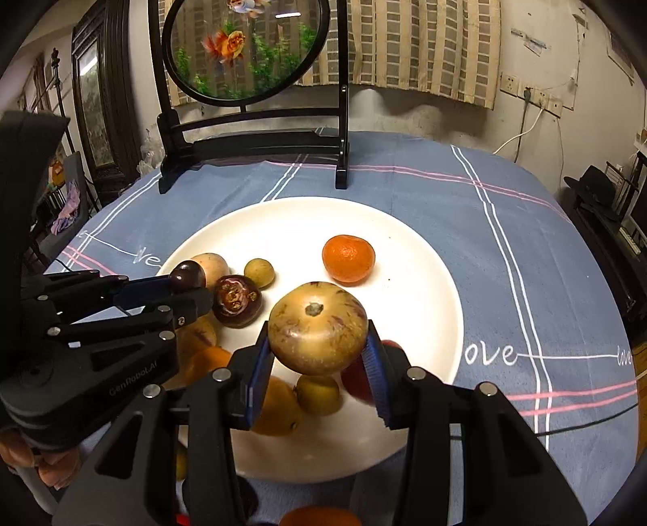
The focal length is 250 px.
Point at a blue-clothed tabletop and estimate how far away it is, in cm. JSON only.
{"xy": [526, 251], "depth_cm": 22.4}
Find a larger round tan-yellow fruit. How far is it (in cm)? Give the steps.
Position in the image: (318, 327)
Opposite edges: (268, 328), (368, 328)
Apparent span = 368 - 268 = 100 px
Actual span ≈ 4.2 cm
Distance from the camera = focal length * actual span / apparent span = 250 * 4.2 / 100 = 10.5 cm
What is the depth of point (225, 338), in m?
0.183
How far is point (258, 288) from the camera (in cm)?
19.2
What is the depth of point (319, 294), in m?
0.107
